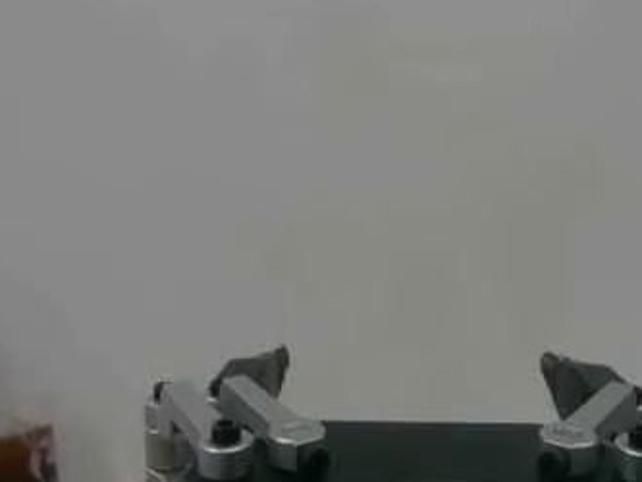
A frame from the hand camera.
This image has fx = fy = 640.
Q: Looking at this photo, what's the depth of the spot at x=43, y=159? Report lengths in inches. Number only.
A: 29.8
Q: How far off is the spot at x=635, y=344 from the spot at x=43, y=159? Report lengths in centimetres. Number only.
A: 68.1
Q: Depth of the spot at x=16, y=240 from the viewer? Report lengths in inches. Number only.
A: 30.2
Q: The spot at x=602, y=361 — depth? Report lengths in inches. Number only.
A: 24.9
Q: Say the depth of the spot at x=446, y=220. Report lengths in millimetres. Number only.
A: 661
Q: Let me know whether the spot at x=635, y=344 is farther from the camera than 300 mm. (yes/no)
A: Yes.
